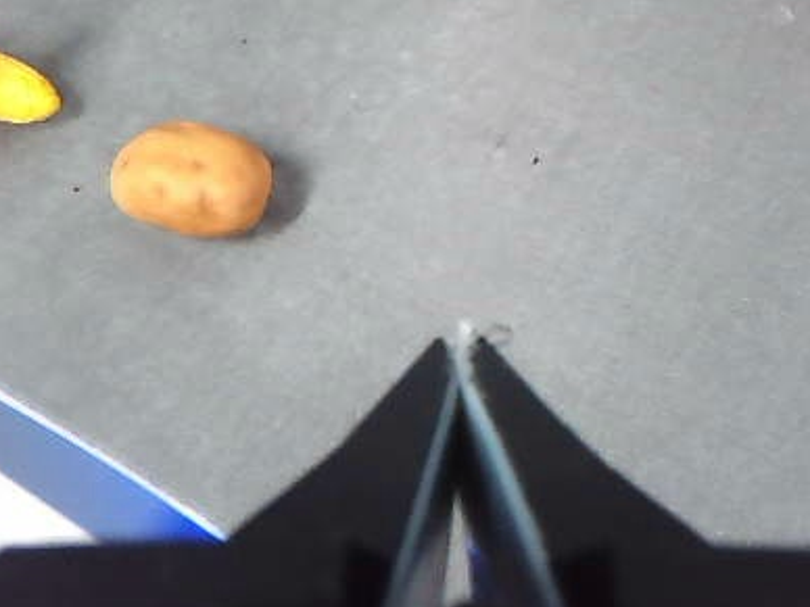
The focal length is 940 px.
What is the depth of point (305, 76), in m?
0.598
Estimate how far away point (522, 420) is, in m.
0.103
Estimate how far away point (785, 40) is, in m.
0.572
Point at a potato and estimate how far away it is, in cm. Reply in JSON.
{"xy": [193, 180], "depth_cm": 50.3}
